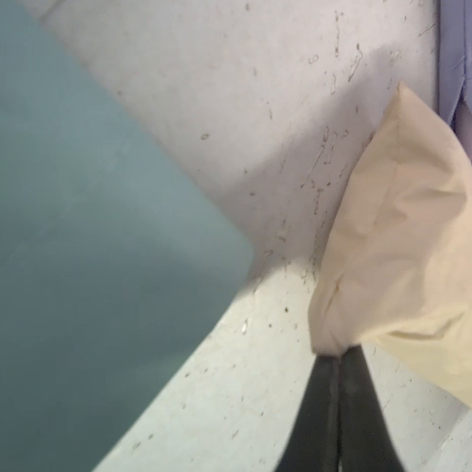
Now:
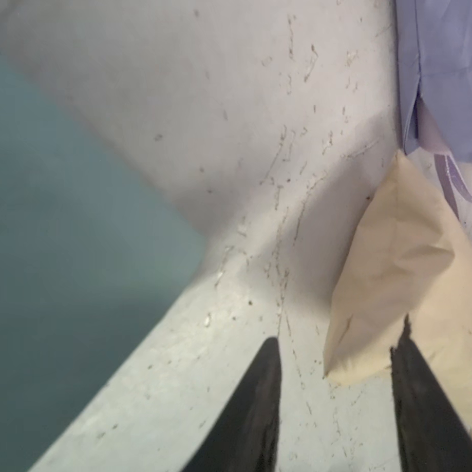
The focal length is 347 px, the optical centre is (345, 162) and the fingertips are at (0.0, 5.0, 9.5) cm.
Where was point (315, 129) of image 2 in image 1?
[356, 131]
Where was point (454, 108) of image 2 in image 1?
out of view
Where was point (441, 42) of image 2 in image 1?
out of view
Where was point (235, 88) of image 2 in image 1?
[281, 86]
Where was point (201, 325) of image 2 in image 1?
[238, 332]
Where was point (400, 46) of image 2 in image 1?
[443, 47]
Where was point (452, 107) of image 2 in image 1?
out of view
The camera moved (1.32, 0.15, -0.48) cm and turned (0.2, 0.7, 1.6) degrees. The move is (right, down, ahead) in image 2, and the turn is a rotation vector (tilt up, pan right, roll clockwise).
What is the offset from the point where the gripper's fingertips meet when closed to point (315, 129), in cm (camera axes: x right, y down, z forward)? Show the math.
Match in image 1: (356, 131)
Lens distortion: small
Corrected for the turn = (356, 131) rotated by (-0.2, -0.7, -1.6) degrees = (351, 132)
Parallax in x = 351 - 315 = 36 px
Pixels from centre = 351 - 345 = 6 px
Depth = (focal length · move right - pixels from centre · move ahead) / parallax = (347 · 1.32 - 6 · (-0.48)) / 36 = (458.04 - (-2.88)) / 36 = 460.92 / 36 = 12.8 cm
Right of the camera = (x - centre x) · depth / focal length = (315 - 345) · 12.8 / 347 = -1.1 cm
Down from the camera = (y - centre y) · depth / focal length = (129 - 162) · 12.8 / 347 = -1.2 cm
Offset = (right, down, depth) - fingertips = (-1.1, -1.2, 12.8) - (0.0, 5.0, 9.5) = (-1.1, -6.2, 3.3) cm
Between the fingers? no
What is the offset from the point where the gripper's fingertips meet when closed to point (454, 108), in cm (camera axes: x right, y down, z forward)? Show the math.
Match in image 1: out of view, so can't triangulate
Depth ≈ 13.3 cm
Right of the camera ≈ 4.2 cm
Down from the camera ≈ -1.9 cm
Offset = (right, down, depth) - fingertips = (4.2, -1.9, 13.3) - (0.0, 5.0, 9.5) = (4.2, -6.9, 3.8) cm
Between the fingers? no
